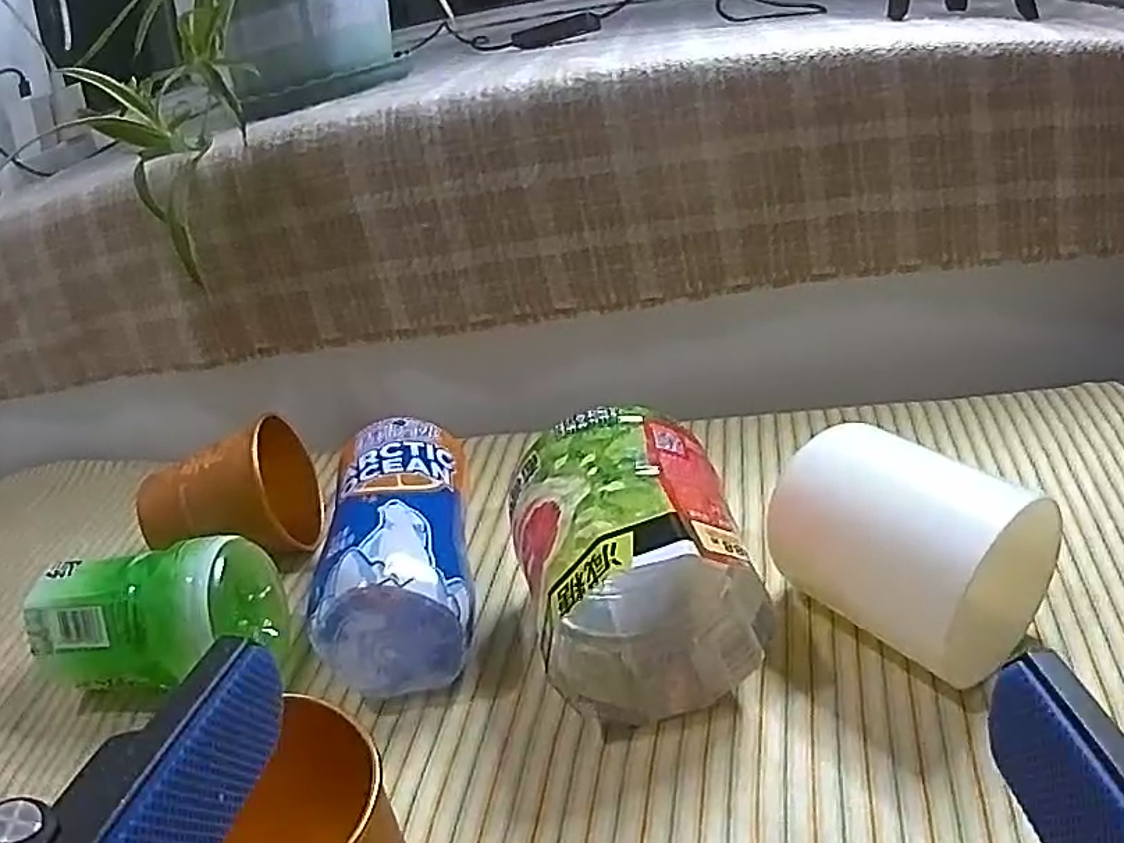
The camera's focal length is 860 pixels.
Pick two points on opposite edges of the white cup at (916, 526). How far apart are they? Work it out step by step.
Actual size ≈ 6.7 cm
Edge pixels: (865, 629), (951, 459)
Size in the image = √((951 − 865)² + (629 − 459)²) = 191 px
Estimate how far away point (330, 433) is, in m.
0.531
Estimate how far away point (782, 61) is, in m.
0.411
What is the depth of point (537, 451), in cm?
32.9
